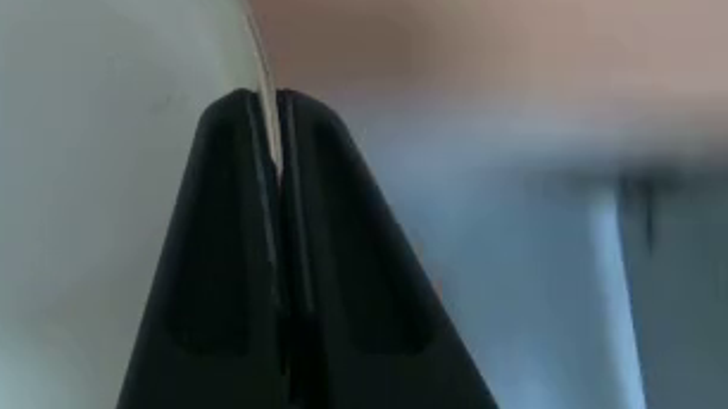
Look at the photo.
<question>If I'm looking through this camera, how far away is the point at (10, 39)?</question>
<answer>14.6 centimeters</answer>
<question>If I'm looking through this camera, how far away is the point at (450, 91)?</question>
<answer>20.0 centimeters</answer>
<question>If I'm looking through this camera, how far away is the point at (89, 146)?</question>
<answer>14.7 centimeters</answer>
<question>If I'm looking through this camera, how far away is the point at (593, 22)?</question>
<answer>20.0 centimeters</answer>
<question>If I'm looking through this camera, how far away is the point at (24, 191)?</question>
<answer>14.8 centimeters</answer>
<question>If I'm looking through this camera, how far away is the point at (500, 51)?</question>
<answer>20.0 centimeters</answer>
